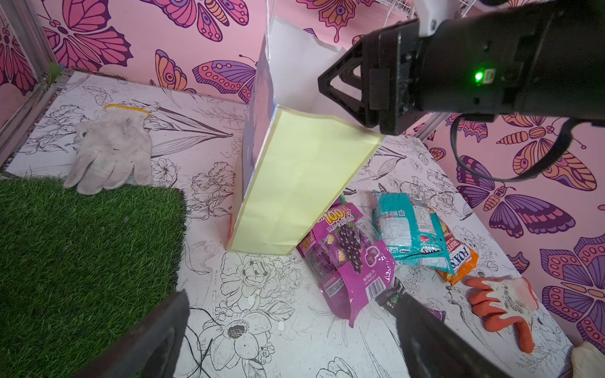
Prompt: With col = int(2 * x / width), which index would the teal packet at (408, 226) get, column 1 or column 0?
Response: column 1

Prompt: For someone facing the lens head-on, which arm, right or left, could reach the teal packet at (408, 226) without crossing their body?
Response: left

Prompt: In the unaltered camera image, is the purple grape pouch to the right or left of the gripper?
Response: right

